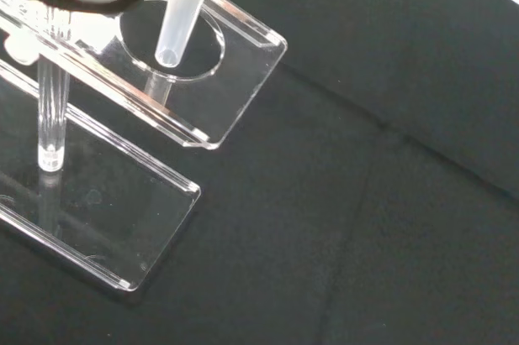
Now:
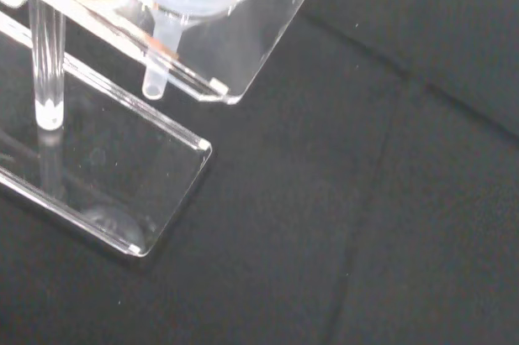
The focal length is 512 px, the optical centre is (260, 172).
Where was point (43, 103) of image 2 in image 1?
[45, 147]
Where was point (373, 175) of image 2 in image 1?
[353, 219]
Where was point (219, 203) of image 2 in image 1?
[206, 242]
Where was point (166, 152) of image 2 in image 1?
[158, 194]
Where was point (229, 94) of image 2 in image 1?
[209, 141]
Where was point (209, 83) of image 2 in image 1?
[192, 132]
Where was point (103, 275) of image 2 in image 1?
[93, 309]
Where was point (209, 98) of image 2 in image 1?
[192, 144]
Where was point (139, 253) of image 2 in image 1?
[128, 287]
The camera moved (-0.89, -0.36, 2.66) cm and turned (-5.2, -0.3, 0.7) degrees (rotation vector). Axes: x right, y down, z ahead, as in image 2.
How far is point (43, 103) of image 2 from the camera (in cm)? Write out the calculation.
In image 1: (45, 147)
Lens distortion: small
Without the rotation = (45, 147) rotated by (5.2, 0.3, -0.7) degrees = (46, 103)
Parallax in x = 46 − 43 = 3 px, too small to triangulate
Depth ≈ 31.0 cm
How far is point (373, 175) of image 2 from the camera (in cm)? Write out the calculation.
In image 1: (353, 219)
Lens distortion: small
Without the rotation = (353, 219) rotated by (5.2, 0.3, -0.7) degrees = (356, 171)
Parallax in x = 356 − 373 = -17 px
Pixels from centre = 356 − 260 = 96 px
Depth = (focal length × move right − pixels from centre × move ahead) ÷ parallax = (512 × (-0.89) − 96 × 2.66) ÷ (-17) = (-455.68 − 255.36) ÷ (-17) = -711.04 ÷ (-17) = 41.8 cm
